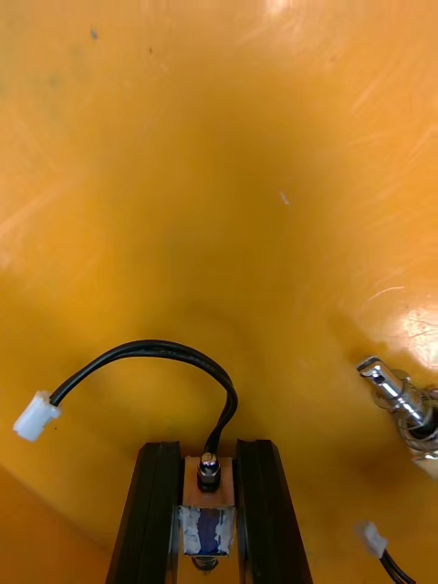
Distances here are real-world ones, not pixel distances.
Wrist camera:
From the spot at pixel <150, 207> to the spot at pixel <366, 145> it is 0.043 meters.
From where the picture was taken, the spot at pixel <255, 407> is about 0.096 meters away.
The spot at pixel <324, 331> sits 0.085 meters from the camera.
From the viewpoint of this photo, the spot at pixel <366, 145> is 0.066 meters away.
